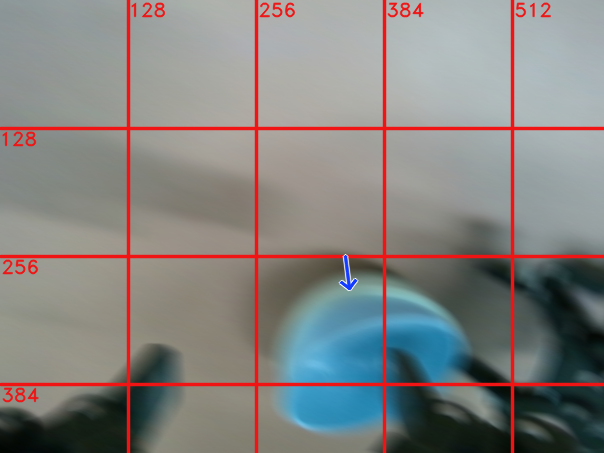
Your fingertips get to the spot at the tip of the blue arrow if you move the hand 1.6 inches right, 0.5 inches up and 3.9 inches forward.
